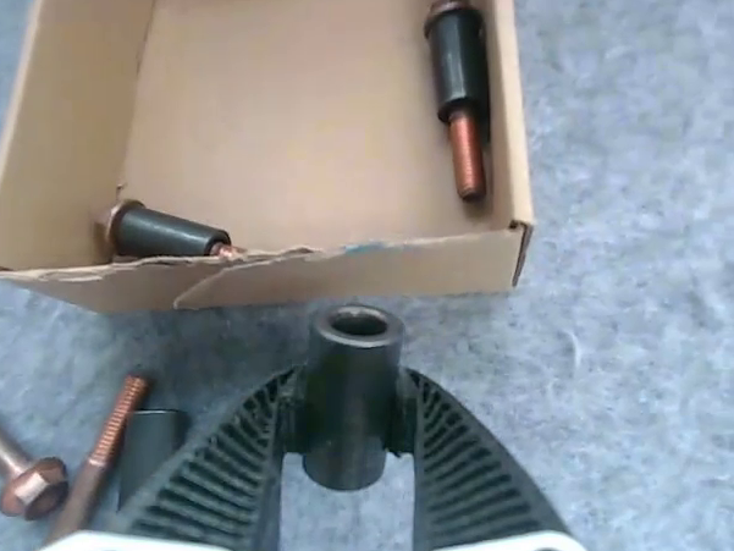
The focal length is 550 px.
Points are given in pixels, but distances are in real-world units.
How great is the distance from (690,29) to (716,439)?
0.14m

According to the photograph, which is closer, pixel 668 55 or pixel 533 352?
pixel 533 352

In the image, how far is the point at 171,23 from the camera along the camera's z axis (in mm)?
239

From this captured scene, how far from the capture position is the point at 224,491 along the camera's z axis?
8.7 cm

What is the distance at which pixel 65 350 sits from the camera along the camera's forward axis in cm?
20.2

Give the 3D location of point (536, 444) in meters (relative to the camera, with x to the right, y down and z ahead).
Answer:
(0.050, 0.049, 0.161)

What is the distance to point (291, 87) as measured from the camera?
0.22 metres

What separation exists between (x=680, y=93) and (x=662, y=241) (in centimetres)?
5.6

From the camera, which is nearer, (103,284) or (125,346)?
(103,284)

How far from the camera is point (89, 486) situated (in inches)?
6.90

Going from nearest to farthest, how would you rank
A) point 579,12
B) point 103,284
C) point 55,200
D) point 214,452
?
point 214,452, point 103,284, point 55,200, point 579,12

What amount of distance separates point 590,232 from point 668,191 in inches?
1.12

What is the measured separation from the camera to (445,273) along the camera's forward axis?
15.7cm

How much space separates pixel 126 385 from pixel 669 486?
6.66 inches

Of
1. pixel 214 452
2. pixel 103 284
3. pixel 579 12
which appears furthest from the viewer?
pixel 579 12

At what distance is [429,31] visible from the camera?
0.653 feet

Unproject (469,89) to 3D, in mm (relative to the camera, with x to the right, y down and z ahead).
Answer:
(34, -62, 183)

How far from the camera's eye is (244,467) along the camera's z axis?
0.09m

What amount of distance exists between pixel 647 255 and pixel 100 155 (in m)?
0.19

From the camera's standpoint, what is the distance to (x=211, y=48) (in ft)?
0.76

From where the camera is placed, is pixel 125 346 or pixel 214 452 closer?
pixel 214 452

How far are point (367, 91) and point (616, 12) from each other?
0.10 meters

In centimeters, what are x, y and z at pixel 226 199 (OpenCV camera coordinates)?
(-5.2, -2.8, 20.6)
